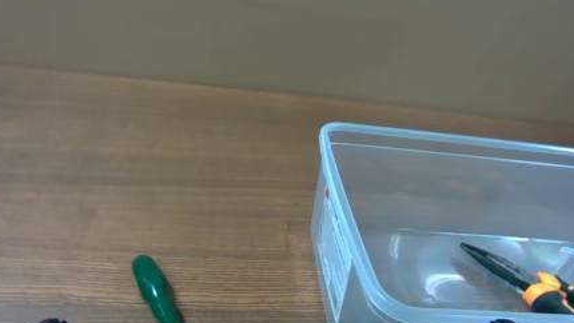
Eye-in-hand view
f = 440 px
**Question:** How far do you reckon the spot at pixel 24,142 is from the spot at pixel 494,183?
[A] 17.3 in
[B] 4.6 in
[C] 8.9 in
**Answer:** A

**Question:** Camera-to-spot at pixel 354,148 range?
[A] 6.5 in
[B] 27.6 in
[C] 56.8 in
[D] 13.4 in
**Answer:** D

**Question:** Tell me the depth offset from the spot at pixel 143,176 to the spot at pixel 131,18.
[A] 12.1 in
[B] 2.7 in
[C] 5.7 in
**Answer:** C

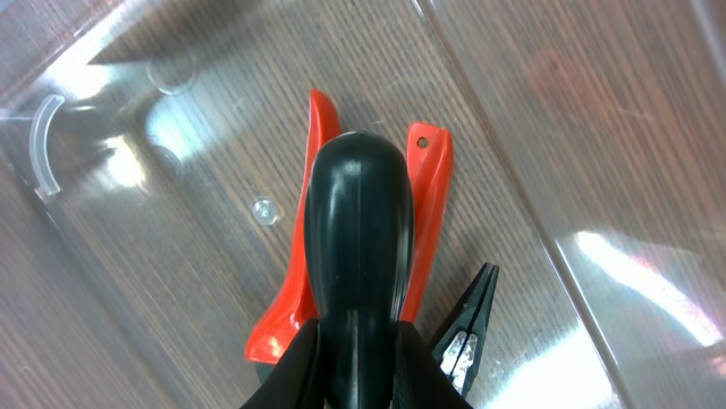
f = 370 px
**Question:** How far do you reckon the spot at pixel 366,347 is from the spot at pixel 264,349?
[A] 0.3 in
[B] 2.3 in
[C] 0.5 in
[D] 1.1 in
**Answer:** B

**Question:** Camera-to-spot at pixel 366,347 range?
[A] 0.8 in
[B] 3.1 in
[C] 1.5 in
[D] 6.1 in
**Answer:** B

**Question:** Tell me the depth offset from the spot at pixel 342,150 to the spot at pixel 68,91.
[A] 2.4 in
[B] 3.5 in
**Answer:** A

